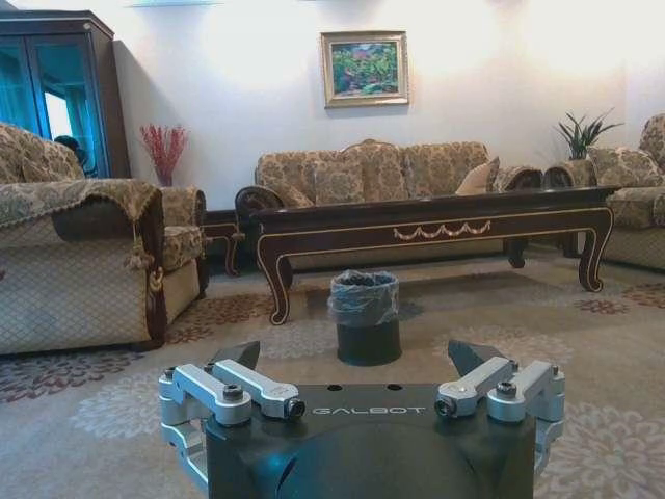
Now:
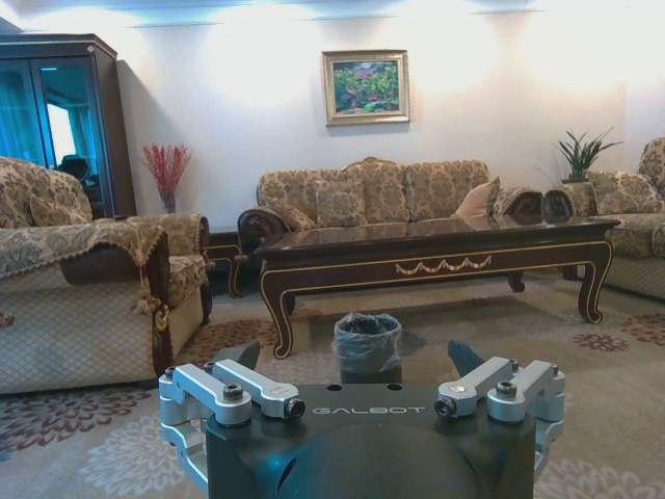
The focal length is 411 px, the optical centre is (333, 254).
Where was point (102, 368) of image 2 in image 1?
[95, 328]
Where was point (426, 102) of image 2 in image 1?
[425, 84]
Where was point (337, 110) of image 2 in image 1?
[335, 92]
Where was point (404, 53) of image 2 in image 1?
[403, 34]
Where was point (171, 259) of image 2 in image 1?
[167, 227]
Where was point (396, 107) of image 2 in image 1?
[395, 89]
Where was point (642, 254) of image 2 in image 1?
[643, 224]
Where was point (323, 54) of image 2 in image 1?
[322, 35]
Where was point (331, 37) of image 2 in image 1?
[330, 18]
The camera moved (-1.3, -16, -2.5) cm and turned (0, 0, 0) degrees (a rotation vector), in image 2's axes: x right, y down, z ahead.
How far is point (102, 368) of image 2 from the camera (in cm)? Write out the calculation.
In image 1: (95, 328)
Lens distortion: small
Corrected for the turn = (95, 328) rotated by (0, 0, 0) degrees = (95, 328)
Disparity in y = 328 - 368 = -40 px
Pixels from centre = 328 - 254 = 74 px
Depth = (focal length * move down - pixels from centre * move ahead) / disparity = (411 * (-16) - 74 * (-2.5)) / (-40) = (-6576 - (-185)) / (-40) = -6391 / (-40) = 159.8 cm
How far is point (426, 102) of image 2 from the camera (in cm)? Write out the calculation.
In image 1: (425, 84)
Lens distortion: small
Corrected for the turn = (425, 84) rotated by (0, 0, 0) degrees = (425, 84)
Disparity in y = 84 - 102 = -18 px
Pixels from centre = 84 - 254 = -170 px
Depth = (focal length * move down - pixels from centre * move ahead) / disparity = (411 * (-16) - (-170) * (-2.5)) / (-18) = (-6576 - 425) / (-18) = -7001 / (-18) = 388.9 cm
